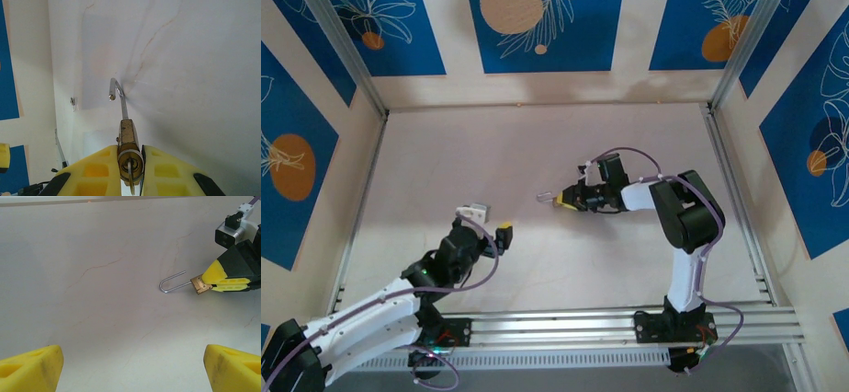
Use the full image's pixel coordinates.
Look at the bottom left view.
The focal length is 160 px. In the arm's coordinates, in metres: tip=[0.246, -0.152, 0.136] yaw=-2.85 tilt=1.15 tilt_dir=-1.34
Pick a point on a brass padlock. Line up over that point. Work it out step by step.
Brass padlock: at (198, 284)
Spot straight below the gripper: (122, 391)
Gap right in the picture ≈ 0.123 m
Gap up in the picture ≈ 0.152 m
Picture right, in the arm's axes = (cos(yaw), sin(yaw)) = (cos(-2.85), sin(-2.85)) = (-0.958, -0.287)
Picture up, in the arm's axes = (-sin(yaw), cos(yaw)) = (0.287, -0.958)
Move = gap right * picture right + gap up * picture up = 0.123 * (-0.958, -0.287) + 0.152 * (0.287, -0.958) = (-0.074, -0.181) m
Goal = tip + move = (0.246, -0.152) + (-0.074, -0.181) = (0.172, -0.333) m
Length of the move = sqrt((-0.074)^2 + (-0.181)^2) = 0.196 m
Already lined up (within 0.02 m)? 0.196 >= 0.02, so no
